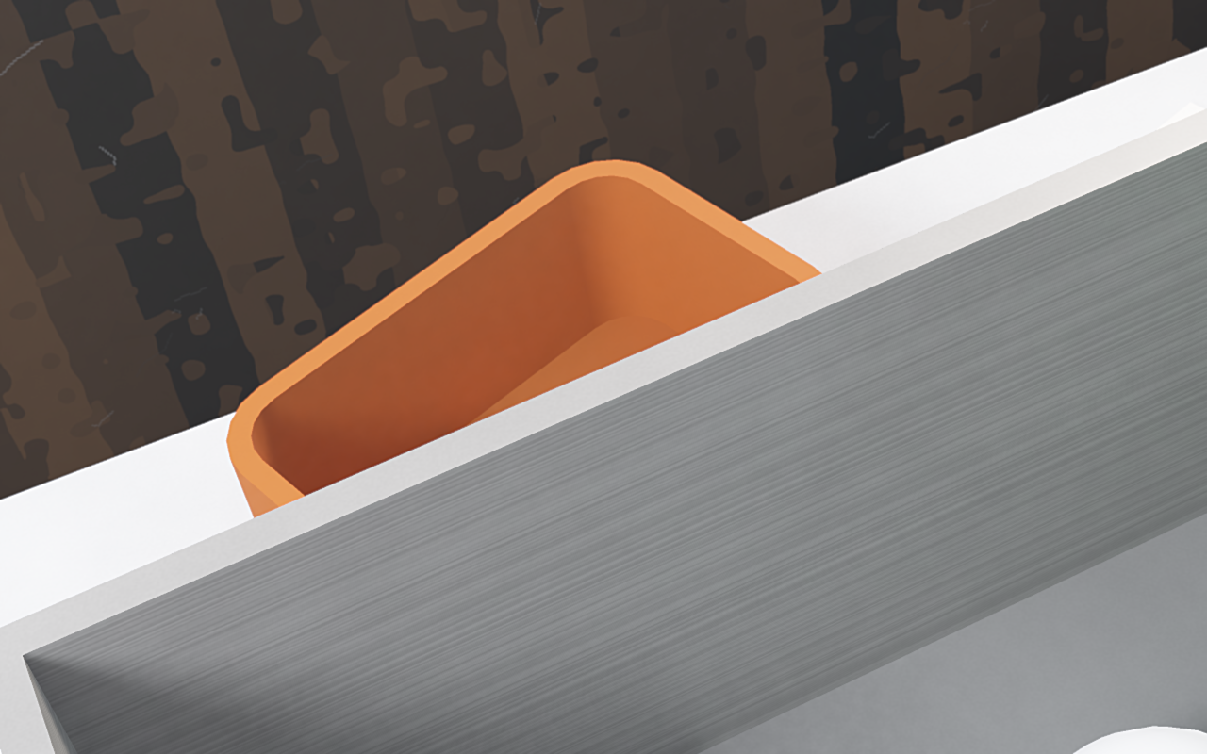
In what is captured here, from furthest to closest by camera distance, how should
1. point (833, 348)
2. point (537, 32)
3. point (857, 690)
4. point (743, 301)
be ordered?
point (537, 32), point (743, 301), point (857, 690), point (833, 348)

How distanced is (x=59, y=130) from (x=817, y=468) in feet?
1.327

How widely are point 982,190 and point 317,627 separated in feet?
0.877

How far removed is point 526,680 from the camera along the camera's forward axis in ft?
1.416

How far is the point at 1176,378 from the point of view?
1.509ft

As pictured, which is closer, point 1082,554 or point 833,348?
point 833,348

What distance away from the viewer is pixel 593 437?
0.394 meters

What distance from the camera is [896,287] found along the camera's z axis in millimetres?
403

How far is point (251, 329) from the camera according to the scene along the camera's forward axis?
83.5 centimetres

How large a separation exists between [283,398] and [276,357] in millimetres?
354

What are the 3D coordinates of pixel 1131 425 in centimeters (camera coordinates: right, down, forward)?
(11.3, 1.0, 46.4)

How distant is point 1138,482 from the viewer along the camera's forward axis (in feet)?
1.573

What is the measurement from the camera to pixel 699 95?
2.760 ft

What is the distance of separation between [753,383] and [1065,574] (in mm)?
124

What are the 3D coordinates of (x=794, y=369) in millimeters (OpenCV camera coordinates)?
(36, -1, 405)

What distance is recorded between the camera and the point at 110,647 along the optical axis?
14.79 inches

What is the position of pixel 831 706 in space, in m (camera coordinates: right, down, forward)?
(0.050, 0.073, 0.478)

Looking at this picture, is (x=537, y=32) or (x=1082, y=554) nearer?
(x=1082, y=554)

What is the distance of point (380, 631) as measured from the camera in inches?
15.87

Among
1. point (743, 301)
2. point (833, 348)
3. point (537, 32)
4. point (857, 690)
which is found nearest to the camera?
point (833, 348)

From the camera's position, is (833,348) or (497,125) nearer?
(833,348)

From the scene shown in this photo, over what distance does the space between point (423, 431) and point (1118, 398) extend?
6.89 inches

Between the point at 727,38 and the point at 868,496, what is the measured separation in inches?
16.40
